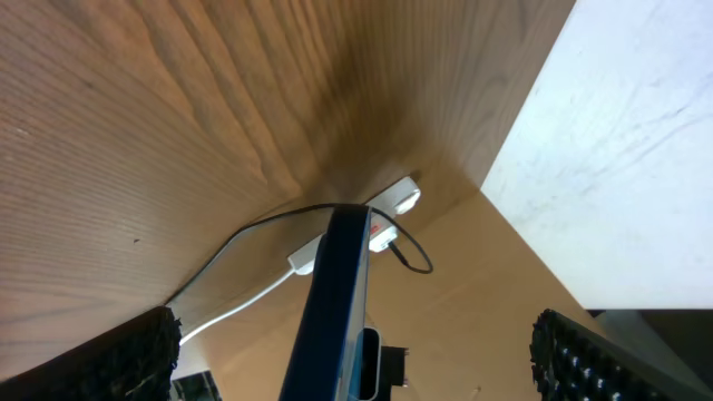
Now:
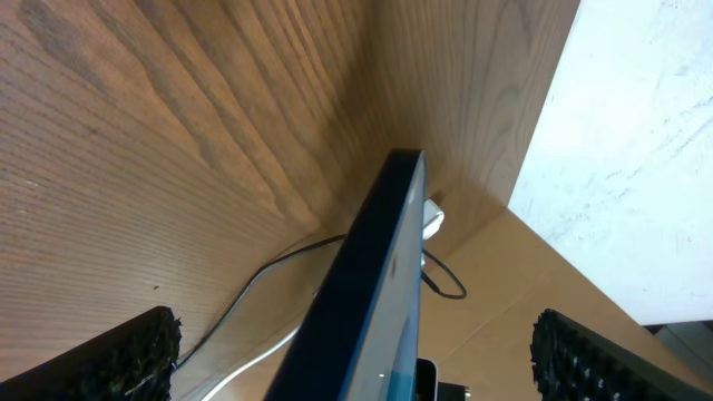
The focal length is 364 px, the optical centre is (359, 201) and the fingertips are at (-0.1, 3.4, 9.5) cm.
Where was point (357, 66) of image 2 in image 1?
[356, 45]
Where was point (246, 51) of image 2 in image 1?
[250, 20]
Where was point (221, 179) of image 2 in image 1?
[211, 142]
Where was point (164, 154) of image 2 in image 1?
[157, 113]
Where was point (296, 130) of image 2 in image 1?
[290, 102]
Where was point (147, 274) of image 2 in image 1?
[129, 227]
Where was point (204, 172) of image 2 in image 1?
[195, 133]
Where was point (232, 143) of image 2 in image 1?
[225, 108]
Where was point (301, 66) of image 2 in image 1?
[302, 39]
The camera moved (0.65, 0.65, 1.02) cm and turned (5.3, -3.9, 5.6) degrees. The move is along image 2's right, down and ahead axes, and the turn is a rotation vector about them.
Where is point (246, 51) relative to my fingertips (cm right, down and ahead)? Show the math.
In image 1: (250, 20)
Lens distortion: small
Without the rotation = (250, 20) rotated by (-5.3, 3.9, -5.6) degrees = (266, 73)
Shift in y = 73 − 51 = 22 px
Pixels from centre = 73 − 201 = -128 px
Depth = (focal length × move down − pixels from centre × move ahead) ÷ shift = (364 × 0.65 − (-128) × 1.02) ÷ 22 = (236.6 − (-130.56)) ÷ 22 = 367.16 ÷ 22 = 16.7 cm
Right of the camera = (x − centre x) × depth ÷ focal length = (246 − 359) × 16.7 ÷ 364 = -5.2 cm
Down from the camera = (y − centre y) × depth ÷ focal length = (51 − 201) × 16.7 ÷ 364 = -6.9 cm
Offset = (right, down, depth) − fingertips = (-5.2, -6.9, 16.7) − (-0.1, 3.4, 9.5) = (-5.1, -10.3, 7.2) cm
Would closing now pinch that exact spot? no
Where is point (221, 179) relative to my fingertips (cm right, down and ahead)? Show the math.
In image 1: (211, 142)
Lens distortion: small
Without the rotation = (211, 142) rotated by (-5.3, 3.9, -5.6) degrees = (237, 190)
Shift in x = 237 − 221 = 16 px
Pixels from centre = 237 − 359 = -122 px
Depth = (focal length × move right − pixels from centre × move ahead) ÷ shift = (364 × 0.65 − (-122) × 1.02) ÷ 16 = (236.6 − (-124.44)) ÷ 16 = 361.04 ÷ 16 = 22.6 cm
Right of the camera = (x − centre x) × depth ÷ focal length = (221 − 359) × 22.6 ÷ 364 = -8.6 cm
Down from the camera = (y − centre y) × depth ÷ focal length = (179 − 201) × 22.6 ÷ 364 = -1.4 cm
Offset = (right, down, depth) − fingertips = (-8.6, -1.4, 22.6) − (-0.1, 3.4, 9.5) = (-8.5, -4.8, 13.1) cm
Would closing now pinch that exact spot? no
